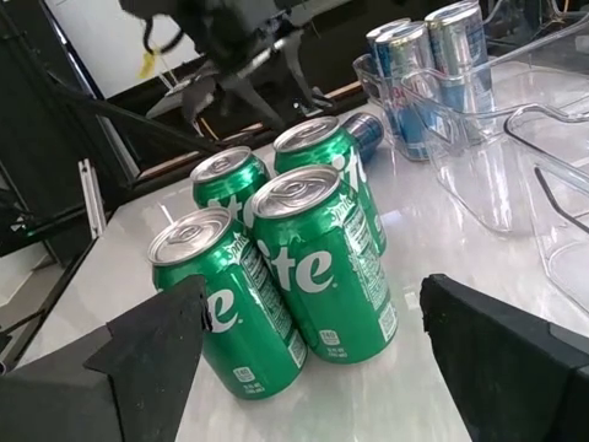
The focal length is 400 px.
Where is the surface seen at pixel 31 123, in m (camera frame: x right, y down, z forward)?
(-1.732, -0.642, 2.528)

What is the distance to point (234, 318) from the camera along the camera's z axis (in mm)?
221

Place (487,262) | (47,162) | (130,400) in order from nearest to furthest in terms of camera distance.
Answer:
(130,400) < (487,262) < (47,162)

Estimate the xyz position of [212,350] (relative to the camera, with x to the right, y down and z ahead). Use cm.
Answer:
(-4.9, 7.7, 23.4)

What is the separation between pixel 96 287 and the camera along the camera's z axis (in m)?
0.508

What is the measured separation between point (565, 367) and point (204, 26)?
0.417 meters

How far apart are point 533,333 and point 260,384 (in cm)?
20.7

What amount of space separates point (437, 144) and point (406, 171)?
5.1 cm

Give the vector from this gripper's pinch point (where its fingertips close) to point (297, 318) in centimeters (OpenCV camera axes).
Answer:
(-0.4, 4.3, 14.3)

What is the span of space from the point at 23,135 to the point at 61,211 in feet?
7.411

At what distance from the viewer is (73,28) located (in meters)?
2.333

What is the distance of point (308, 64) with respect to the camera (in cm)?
129.4

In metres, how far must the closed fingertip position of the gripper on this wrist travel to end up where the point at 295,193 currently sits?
0.119

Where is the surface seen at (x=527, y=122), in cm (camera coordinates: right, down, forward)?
(14.1, -6.0, 24.8)

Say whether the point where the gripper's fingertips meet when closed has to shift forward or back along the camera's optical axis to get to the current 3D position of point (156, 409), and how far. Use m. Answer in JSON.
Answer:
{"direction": "back", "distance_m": 0.036}

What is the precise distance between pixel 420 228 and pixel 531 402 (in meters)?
0.313

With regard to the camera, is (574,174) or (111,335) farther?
(574,174)

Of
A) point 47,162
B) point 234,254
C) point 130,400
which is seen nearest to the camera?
point 130,400

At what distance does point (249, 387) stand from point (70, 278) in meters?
0.438

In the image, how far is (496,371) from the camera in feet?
0.249

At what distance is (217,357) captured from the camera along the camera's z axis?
237mm

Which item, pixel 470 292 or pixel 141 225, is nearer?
pixel 470 292

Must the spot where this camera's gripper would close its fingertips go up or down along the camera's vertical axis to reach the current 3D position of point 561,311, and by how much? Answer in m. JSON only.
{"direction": "down", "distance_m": 0.037}

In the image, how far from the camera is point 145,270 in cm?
49.8

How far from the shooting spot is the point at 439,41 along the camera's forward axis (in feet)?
1.359

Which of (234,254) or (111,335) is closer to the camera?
(111,335)

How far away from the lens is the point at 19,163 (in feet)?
8.580
